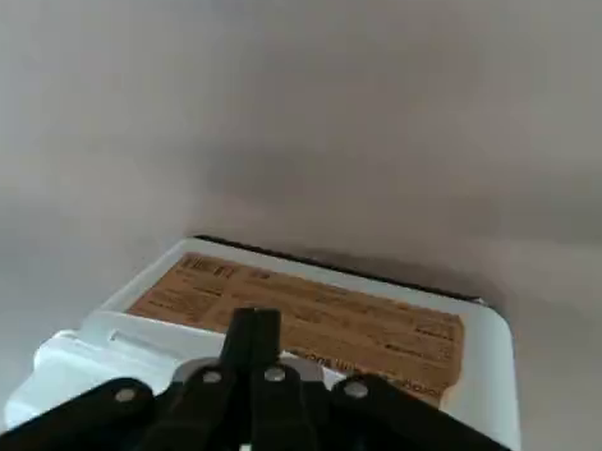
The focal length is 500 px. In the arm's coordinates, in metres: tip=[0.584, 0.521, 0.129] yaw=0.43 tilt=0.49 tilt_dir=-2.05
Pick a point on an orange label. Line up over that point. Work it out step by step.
Orange label: pixel (345, 330)
Where the gripper would land: (361, 175)
Gap right in the image ≈ 0.011 m, ignoring height (the point only appears left of the landing spot because of the viewpoint)
Gap up in the image ≈ -0.053 m
Image right, in the arm's axes = (cos(yaw), sin(yaw)) = (cos(0.43), sin(0.43)) = (0.909, 0.417)
Image up, in the arm's axes = (-sin(yaw), cos(yaw)) = (-0.417, 0.909)
Move = gap right × image right + gap up × image up = 0.011 × (0.909, 0.417) + (-0.053) × (-0.417, 0.909) = (0.032, -0.044) m
Target = tip + move = (0.584, 0.521) + (0.032, -0.044) = (0.616, 0.477) m
Length of the move = √(0.032² + (-0.044)²) = 0.054 m
Lined up before moving (within 0.02 m)? 0.054 ≥ 0.02, so no
